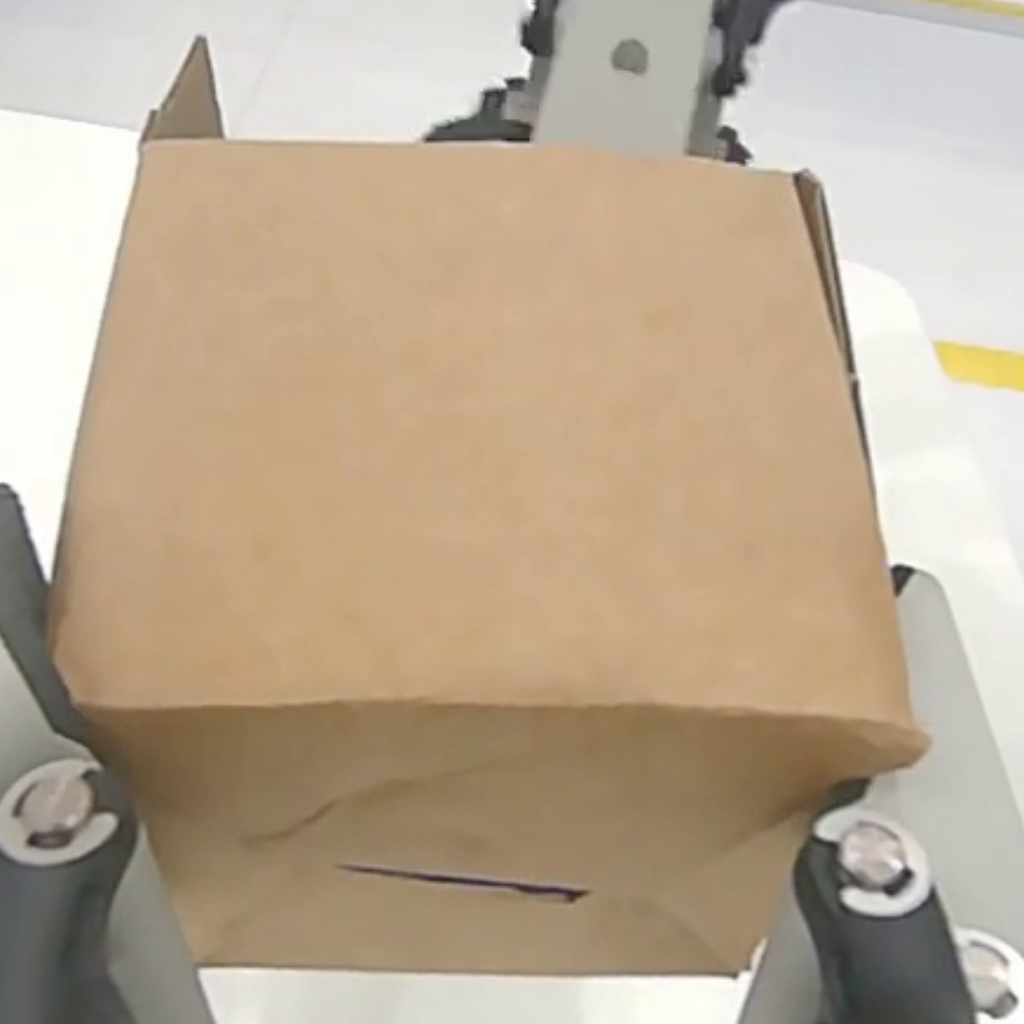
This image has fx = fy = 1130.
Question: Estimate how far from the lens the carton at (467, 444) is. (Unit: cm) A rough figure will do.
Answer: Looks like 11 cm.

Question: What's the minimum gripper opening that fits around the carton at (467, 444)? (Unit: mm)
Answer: I'd estimate 77 mm.

